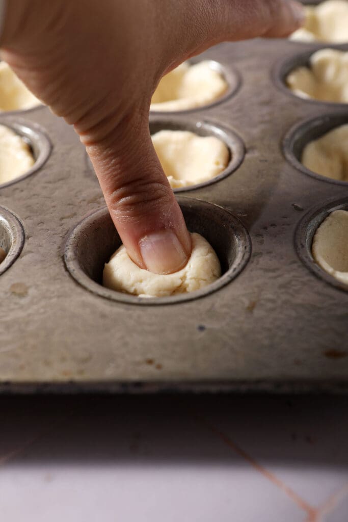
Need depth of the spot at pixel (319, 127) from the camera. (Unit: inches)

It's about 10.0 in away.

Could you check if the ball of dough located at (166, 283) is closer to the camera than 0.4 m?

yes

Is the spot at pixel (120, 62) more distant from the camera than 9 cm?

yes

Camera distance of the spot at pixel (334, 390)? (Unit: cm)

I'd estimate 16.5 cm.

